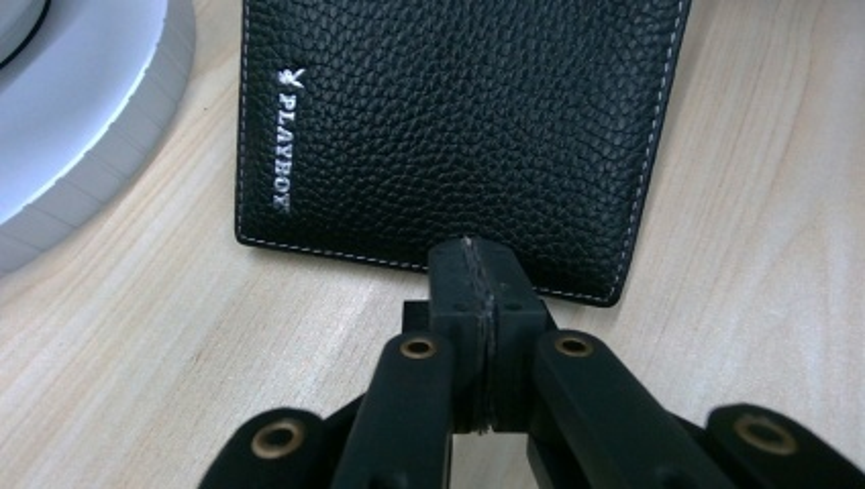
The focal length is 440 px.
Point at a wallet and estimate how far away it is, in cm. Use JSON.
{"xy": [455, 117], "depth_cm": 9.7}
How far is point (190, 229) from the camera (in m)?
0.13
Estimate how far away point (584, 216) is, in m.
0.10
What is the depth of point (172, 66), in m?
0.14
